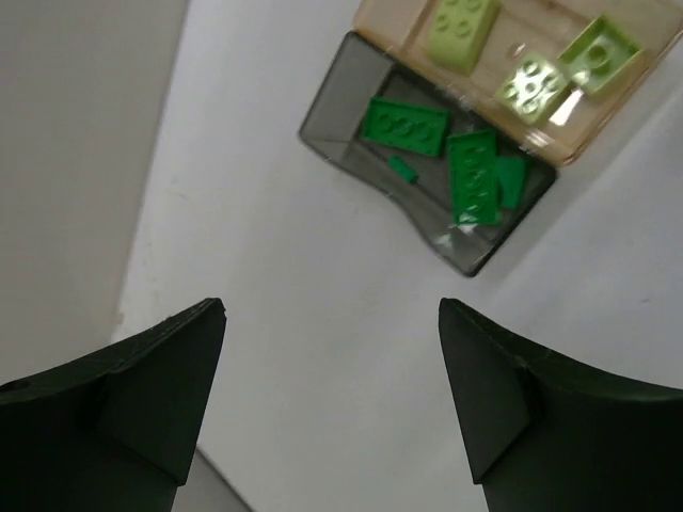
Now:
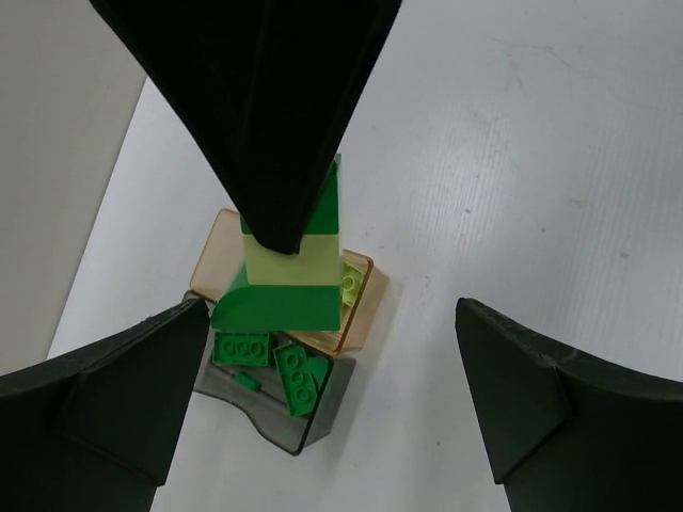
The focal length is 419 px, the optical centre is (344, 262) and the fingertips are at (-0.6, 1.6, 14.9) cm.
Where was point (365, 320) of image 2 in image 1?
[593, 115]
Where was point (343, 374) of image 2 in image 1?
[541, 186]
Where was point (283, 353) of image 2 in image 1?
[460, 144]
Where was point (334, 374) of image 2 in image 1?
[533, 184]
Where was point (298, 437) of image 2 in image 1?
[472, 256]
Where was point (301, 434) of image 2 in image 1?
[481, 255]
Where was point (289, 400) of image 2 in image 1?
[456, 204]
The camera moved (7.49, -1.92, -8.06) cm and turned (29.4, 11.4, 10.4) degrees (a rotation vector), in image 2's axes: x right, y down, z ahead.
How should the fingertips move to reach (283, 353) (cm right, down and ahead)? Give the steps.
Match in image 1: (460, 144)
Lens distortion: small
Without the rotation = (460, 144) rotated by (-29.4, -11.4, -10.4) degrees = (369, 353)
Shift in x = 369 - 283 = 86 px
Pixels from centre = 369 - 344 = 25 px
Depth = (focal length * move right - pixels from centre * move ahead) / shift = (419 * 7.49 - 25 * (-8.06)) / 86 = (3138.31 - (-201.5)) / 86 = 3339.81 / 86 = 38.8 cm
Right of the camera = (x - centre x) * depth / focal length = (283 - 344) * 38.8 / 419 = -5.6 cm
Down from the camera = (y - centre y) * depth / focal length = (353 - 262) * 38.8 / 419 = 8.4 cm
From the fingertips = (right, down, depth) - fingertips = (-5.6, 8.4, 38.8) - (-0.6, 1.6, 14.9) = (-5.0, 6.8, 23.9) cm
Is that point where the fingertips would close? no
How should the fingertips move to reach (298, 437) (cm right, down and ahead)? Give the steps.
Match in image 1: (472, 256)
Lens distortion: small
Without the rotation = (472, 256) rotated by (-29.4, -11.4, -10.4) degrees = (411, 466)
Shift in x = 411 - 298 = 113 px
Pixels from centre = 411 - 344 = 67 px
Depth = (focal length * move right - pixels from centre * move ahead) / shift = (419 * 7.49 - 67 * (-8.06)) / 113 = (3138.31 - (-540.02)) / 113 = 3678.33 / 113 = 32.6 cm
Right of the camera: about -3.6 cm
Down from the camera: about 13.8 cm
From the fingertips = (right, down, depth) - fingertips = (-3.6, 13.8, 32.6) - (-0.6, 1.6, 14.9) = (-3.0, 12.2, 17.7) cm
Is that point where the fingertips would close? no
